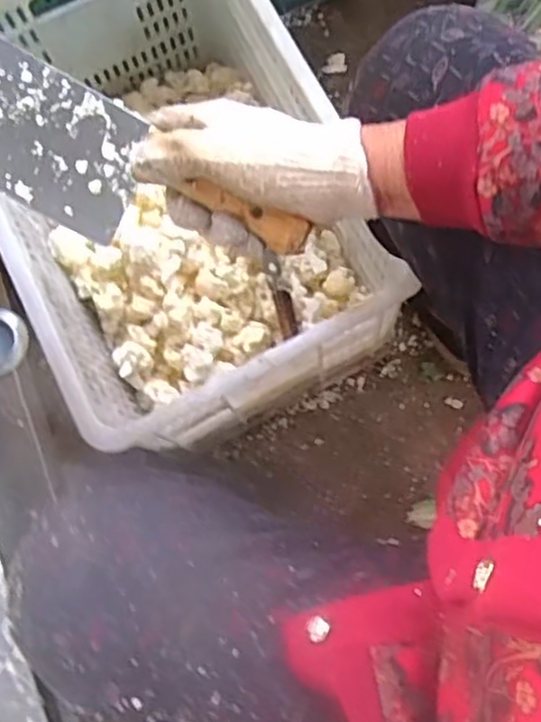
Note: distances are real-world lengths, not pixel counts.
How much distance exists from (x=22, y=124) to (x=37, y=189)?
42 millimetres

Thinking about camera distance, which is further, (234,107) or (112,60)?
(112,60)

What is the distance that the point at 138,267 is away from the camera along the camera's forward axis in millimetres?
820

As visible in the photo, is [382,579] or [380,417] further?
[380,417]

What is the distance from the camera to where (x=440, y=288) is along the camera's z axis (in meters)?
0.53

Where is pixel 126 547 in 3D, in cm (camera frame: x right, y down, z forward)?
(-8.2, 10.7, 42.4)

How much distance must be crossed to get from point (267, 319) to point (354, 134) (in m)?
0.46

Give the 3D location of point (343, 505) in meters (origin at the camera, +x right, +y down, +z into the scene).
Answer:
(0.093, 0.177, 0.885)

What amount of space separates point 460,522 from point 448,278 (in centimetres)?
19.3

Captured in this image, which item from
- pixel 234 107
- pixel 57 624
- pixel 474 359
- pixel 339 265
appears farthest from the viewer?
pixel 339 265

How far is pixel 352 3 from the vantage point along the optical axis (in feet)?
3.41

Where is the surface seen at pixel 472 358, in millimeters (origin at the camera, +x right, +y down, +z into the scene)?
(152, -2, 529)

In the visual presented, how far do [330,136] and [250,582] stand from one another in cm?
27.1

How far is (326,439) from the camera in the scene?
2.986 ft

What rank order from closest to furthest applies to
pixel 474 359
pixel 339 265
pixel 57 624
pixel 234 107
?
pixel 57 624, pixel 234 107, pixel 474 359, pixel 339 265

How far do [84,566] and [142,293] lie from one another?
0.46m

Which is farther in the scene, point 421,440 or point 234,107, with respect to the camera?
point 421,440

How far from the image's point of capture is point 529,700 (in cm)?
23.4

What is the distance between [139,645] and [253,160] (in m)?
0.28

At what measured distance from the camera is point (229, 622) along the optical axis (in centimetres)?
41.2

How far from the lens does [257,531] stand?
0.47m

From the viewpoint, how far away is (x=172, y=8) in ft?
3.00

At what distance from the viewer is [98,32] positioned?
897 millimetres
